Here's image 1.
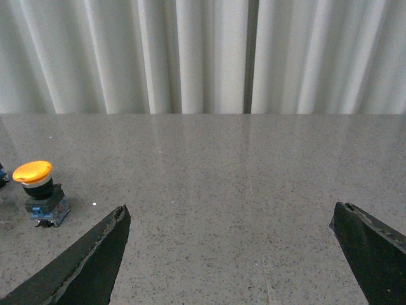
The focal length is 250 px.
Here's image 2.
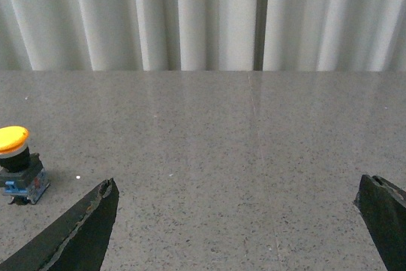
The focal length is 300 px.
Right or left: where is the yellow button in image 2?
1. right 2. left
2. left

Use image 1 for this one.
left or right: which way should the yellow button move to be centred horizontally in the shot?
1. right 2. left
1. right

